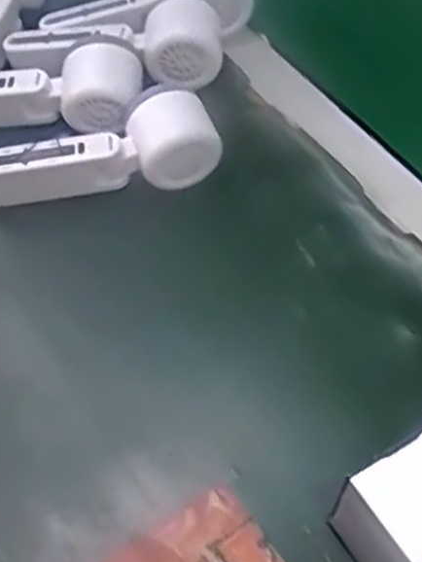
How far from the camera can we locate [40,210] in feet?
1.69

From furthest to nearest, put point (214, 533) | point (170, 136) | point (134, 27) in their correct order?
point (134, 27), point (170, 136), point (214, 533)

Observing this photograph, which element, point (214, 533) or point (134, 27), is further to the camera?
point (134, 27)

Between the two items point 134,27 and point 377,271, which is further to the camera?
point 134,27

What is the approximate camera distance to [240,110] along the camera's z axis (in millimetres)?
569

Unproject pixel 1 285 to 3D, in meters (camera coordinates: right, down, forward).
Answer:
(-0.141, 0.003, 0.500)

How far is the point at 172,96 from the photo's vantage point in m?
0.50

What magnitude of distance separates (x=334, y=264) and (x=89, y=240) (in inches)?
6.51

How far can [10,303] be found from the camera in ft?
1.62

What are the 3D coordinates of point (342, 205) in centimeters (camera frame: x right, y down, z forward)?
(8.8, -5.1, 51.4)

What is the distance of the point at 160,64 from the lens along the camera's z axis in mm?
533

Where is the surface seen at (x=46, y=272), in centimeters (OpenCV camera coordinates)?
(-11.2, -0.6, 50.6)

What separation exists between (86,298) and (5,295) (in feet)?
0.18

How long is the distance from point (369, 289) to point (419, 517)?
177 millimetres

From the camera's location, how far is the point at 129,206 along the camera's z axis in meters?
0.52

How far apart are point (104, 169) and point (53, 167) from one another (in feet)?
0.11

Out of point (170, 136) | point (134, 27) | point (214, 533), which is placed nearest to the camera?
point (214, 533)

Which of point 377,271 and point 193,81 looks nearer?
point 377,271

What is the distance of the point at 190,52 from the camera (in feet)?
1.76

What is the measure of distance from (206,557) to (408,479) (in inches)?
4.00

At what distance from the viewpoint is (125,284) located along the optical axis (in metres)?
0.50

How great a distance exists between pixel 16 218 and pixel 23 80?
97 millimetres

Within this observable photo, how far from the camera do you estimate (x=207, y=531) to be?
37.3cm
